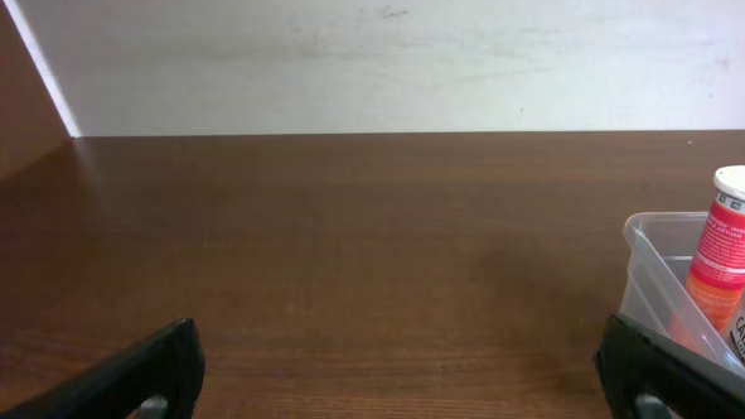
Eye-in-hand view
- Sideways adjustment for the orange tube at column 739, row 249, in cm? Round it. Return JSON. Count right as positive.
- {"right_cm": 18}
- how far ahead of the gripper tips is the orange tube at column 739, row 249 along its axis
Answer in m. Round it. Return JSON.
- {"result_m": 0.11}
